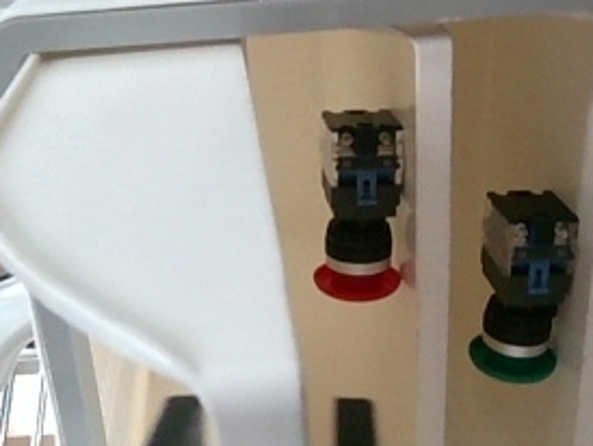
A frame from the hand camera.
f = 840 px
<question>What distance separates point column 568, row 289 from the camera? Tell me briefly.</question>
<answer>Around 34.8 cm.</answer>
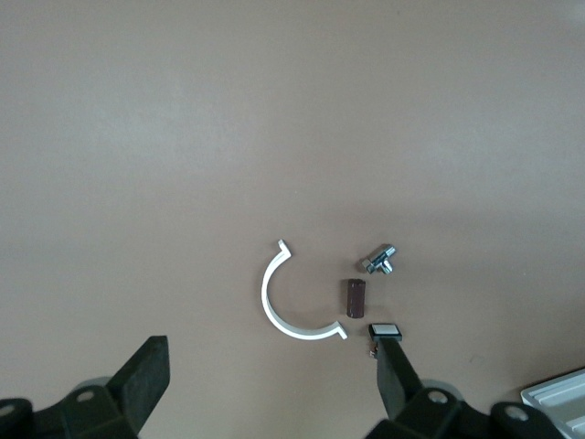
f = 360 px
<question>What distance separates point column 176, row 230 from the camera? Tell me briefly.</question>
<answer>Around 58.3 cm.</answer>
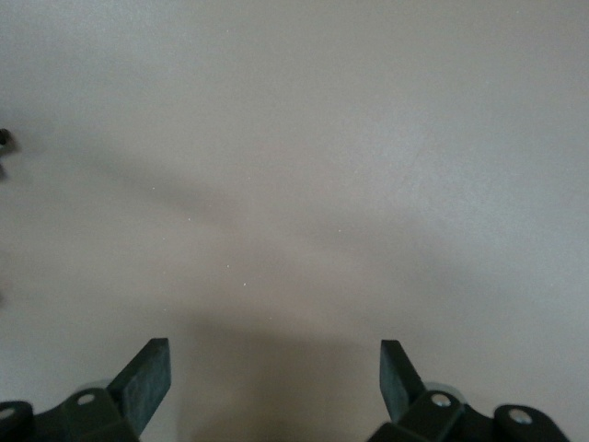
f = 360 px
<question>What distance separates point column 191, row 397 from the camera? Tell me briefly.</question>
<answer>Around 39.2 cm.</answer>
